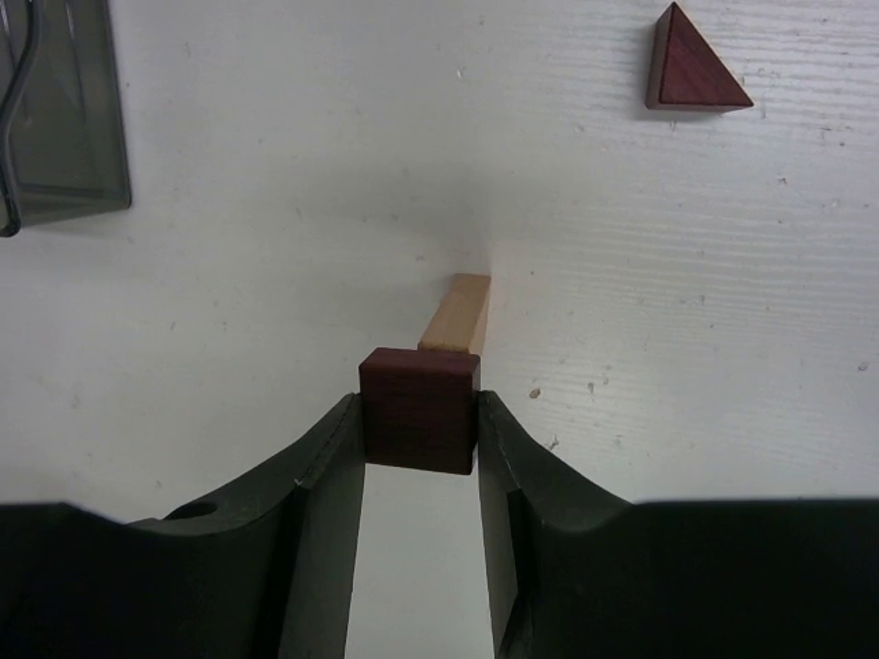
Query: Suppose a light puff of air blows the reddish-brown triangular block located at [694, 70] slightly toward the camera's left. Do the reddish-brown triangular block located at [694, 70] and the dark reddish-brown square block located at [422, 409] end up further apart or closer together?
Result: Closer together
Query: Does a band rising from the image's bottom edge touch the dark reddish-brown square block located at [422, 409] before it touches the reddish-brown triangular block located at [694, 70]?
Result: Yes
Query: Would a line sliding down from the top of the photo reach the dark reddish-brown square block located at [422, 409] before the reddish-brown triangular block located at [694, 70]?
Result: No
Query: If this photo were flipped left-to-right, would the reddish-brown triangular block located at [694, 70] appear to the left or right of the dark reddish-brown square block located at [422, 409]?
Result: Left
